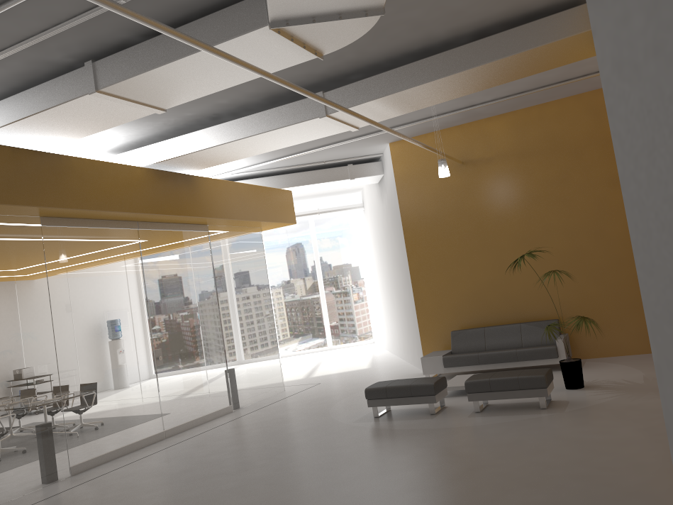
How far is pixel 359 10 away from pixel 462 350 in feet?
23.8

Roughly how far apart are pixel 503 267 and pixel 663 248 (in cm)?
768

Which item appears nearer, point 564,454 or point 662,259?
point 662,259

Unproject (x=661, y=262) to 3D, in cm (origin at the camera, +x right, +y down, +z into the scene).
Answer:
(197, 6, 381)

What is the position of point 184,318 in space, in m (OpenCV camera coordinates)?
(-2.46, 1.06, 10.19)

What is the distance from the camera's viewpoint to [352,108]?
792 cm

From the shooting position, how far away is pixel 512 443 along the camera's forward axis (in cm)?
631

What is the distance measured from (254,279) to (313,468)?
6022 millimetres

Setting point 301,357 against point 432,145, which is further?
point 301,357

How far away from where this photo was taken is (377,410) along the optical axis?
8.56m

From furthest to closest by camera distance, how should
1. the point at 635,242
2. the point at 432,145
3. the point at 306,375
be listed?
the point at 306,375
the point at 432,145
the point at 635,242

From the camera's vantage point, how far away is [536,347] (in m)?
10.1

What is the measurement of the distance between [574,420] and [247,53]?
5.13 metres

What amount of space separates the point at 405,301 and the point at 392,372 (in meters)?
1.47

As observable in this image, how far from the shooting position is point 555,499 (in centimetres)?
467

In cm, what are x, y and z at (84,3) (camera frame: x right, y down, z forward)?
(-215, -212, 534)

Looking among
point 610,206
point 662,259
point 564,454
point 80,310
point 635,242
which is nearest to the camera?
point 662,259

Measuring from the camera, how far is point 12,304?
7486 millimetres

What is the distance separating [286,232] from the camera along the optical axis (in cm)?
2018

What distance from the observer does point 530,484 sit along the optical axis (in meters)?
5.08

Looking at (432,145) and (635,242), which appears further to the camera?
(432,145)

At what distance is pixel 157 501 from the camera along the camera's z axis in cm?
619

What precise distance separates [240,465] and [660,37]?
584 centimetres
